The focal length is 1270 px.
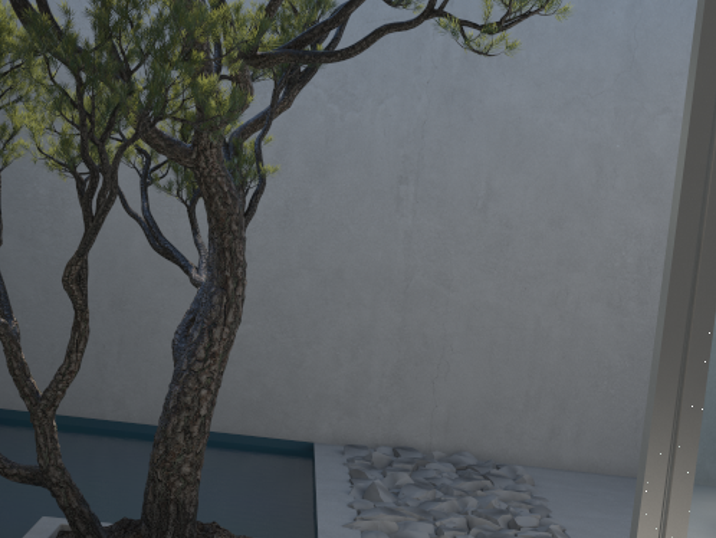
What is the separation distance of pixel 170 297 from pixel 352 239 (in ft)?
3.40

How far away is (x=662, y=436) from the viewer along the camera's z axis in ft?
3.46

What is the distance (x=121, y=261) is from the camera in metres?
6.87

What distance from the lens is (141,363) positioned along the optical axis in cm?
689

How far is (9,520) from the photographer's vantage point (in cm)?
464

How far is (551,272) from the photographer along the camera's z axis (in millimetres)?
6967

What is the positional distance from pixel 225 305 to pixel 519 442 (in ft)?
11.1

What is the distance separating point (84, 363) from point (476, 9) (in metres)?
2.86

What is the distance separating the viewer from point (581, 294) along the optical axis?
6978 millimetres

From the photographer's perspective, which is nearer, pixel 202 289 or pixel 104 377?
pixel 202 289

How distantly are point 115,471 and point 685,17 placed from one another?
3.87 m

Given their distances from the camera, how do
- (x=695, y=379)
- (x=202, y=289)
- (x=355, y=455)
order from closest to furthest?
(x=695, y=379), (x=202, y=289), (x=355, y=455)

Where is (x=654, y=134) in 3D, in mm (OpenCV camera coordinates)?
(1622, -733, 6971)

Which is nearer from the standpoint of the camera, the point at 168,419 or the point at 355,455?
the point at 168,419

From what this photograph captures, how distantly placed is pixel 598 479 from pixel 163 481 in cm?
349

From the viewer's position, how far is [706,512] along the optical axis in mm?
1070

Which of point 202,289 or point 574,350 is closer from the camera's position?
point 202,289

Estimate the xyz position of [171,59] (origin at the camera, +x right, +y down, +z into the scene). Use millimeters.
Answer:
(-459, -515, 3148)

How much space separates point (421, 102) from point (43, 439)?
3571mm

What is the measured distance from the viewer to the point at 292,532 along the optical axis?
4.95 m

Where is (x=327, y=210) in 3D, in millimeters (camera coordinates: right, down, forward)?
(-168, -315, 6909)

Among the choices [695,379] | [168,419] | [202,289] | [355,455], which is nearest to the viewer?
[695,379]

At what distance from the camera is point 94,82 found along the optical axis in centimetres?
331
